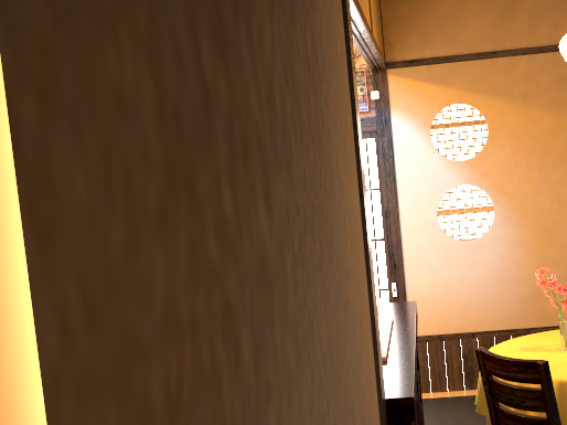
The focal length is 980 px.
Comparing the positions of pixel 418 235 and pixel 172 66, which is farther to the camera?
pixel 418 235

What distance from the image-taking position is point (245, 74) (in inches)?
51.4

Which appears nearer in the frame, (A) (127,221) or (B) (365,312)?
(A) (127,221)

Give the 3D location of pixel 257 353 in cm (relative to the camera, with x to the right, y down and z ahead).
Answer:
(-3, 18, 121)

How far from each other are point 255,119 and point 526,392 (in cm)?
302

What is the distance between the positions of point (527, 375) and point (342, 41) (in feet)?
5.59

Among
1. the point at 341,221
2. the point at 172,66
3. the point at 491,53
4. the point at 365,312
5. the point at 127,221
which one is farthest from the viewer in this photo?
the point at 491,53

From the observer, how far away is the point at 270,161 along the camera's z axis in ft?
4.77

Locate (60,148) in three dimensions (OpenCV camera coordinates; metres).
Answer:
(-0.14, -0.04, 0.62)

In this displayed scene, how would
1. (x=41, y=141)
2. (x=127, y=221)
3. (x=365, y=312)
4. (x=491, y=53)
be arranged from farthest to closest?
(x=491, y=53) > (x=365, y=312) > (x=127, y=221) > (x=41, y=141)

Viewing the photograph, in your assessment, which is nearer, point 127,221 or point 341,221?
point 127,221

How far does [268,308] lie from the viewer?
51.9 inches

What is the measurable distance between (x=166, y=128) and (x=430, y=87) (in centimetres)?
646

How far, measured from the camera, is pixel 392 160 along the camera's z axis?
7.24 m

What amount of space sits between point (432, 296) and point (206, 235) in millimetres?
6422

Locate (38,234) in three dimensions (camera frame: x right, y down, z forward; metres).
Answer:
(-0.14, 0.01, 0.57)

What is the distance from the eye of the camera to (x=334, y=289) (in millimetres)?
2220

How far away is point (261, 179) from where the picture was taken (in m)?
1.36

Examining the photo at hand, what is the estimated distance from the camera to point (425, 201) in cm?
723

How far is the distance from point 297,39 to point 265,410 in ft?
3.00

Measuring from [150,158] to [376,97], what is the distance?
6.47 metres

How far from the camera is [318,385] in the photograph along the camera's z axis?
177 cm

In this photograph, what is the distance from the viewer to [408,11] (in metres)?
7.15
